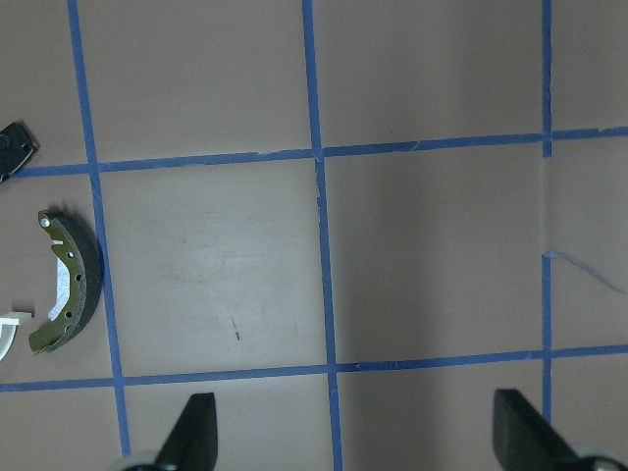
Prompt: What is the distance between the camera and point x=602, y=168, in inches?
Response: 19.1 in.

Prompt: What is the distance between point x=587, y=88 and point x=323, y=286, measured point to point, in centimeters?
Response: I'd say 34.9 cm.

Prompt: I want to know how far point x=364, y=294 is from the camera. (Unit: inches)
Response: Depth: 19.8 in.

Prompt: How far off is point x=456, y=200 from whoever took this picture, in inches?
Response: It's about 19.3 in away.

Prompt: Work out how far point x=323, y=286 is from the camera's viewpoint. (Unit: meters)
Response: 0.501 m or so.

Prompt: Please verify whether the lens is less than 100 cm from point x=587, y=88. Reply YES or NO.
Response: YES.

